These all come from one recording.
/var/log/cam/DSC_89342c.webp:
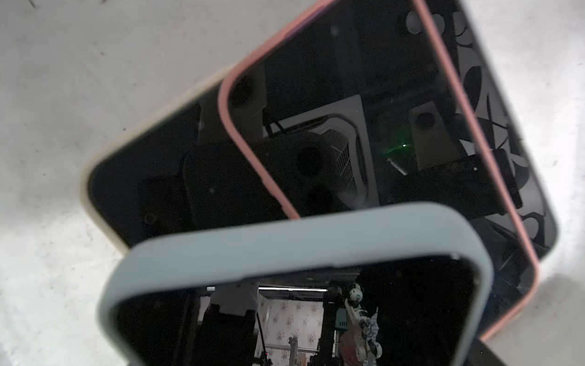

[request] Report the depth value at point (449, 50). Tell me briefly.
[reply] Approximately 10.5 cm.
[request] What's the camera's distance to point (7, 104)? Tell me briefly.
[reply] Approximately 11.7 cm.
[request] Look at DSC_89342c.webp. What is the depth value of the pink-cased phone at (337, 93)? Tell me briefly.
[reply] 9.8 cm or so.
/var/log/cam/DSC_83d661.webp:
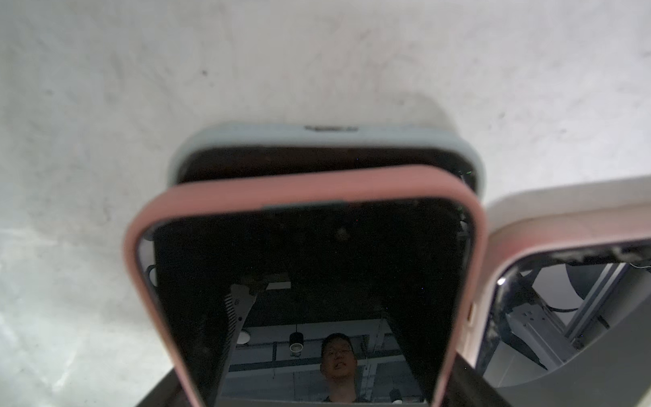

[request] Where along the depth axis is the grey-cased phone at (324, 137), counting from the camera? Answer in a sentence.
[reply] Its depth is about 6.2 cm.
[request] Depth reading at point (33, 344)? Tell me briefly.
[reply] Close to 8.6 cm.
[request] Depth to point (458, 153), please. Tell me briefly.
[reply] 6.5 cm from the camera.
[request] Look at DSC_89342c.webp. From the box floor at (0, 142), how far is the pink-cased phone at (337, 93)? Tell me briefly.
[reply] Just about 12.6 cm.
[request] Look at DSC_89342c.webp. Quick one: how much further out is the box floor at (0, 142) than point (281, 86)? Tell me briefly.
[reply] 2.5 cm farther.
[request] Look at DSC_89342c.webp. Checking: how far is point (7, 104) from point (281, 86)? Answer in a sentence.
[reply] It comes to 10.3 cm.
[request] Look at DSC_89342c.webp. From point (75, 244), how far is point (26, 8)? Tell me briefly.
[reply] Best guess: 8.5 cm.
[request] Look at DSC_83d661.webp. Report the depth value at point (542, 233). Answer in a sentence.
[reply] It's about 7.5 cm away.
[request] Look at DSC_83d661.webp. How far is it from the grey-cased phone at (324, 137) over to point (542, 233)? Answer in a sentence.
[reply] The distance is about 6.3 cm.
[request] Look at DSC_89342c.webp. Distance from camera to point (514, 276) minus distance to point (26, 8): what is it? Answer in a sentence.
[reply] Point (514, 276) is 2.5 cm farther back.
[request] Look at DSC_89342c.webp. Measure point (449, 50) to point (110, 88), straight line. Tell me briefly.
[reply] Best guess: 12.6 cm.
